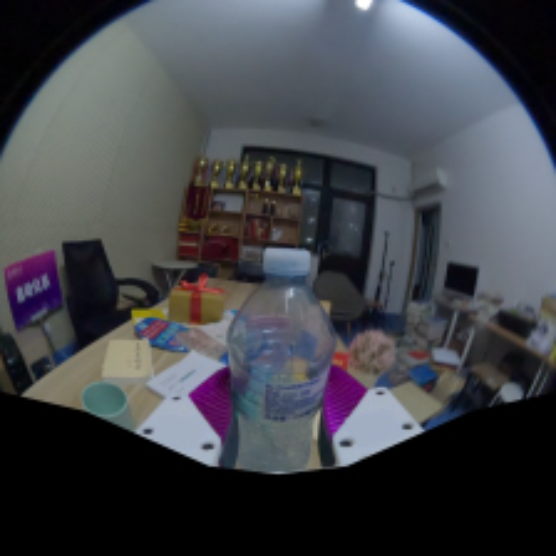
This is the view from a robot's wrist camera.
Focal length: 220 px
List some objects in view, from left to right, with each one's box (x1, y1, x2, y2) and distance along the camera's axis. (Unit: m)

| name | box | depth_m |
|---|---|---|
| beige book | [102, 340, 154, 385] | 0.393 |
| white booklet | [146, 350, 226, 397] | 0.459 |
| gold gift box | [169, 288, 223, 325] | 0.711 |
| wooden bookshelf | [179, 189, 303, 266] | 3.041 |
| gold trophy | [194, 156, 208, 186] | 2.984 |
| gold trophy | [211, 159, 223, 189] | 2.970 |
| pink flower bouquet | [350, 330, 395, 375] | 0.432 |

